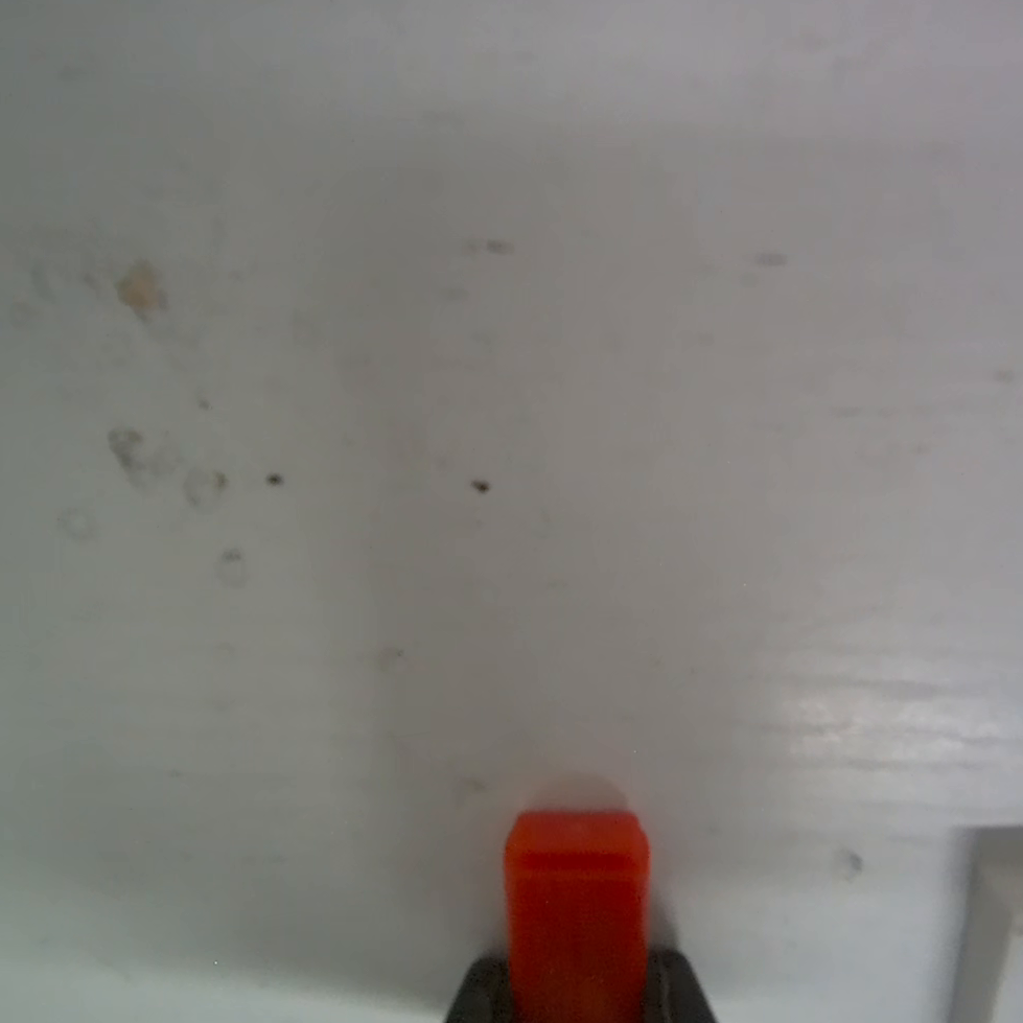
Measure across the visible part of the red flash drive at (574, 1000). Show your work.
Real size ≈ 1.5 cm
Edges: (514, 1000), (641, 1001)
Size in the image = √((641 - 514)² + (1001 - 1000)²) = 127 px
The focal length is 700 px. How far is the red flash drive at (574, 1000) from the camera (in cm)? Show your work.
Distance = focal length · real size / size in the image = 700 · 1.5 / 127 = 8.3 cm
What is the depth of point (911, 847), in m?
0.081
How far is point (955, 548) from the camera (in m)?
0.067
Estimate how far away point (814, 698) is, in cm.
7.4
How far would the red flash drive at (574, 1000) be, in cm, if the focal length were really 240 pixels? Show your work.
Distance = focal length · real size / size in the image = 240 · 1.5 / 127 = 2.8 cm
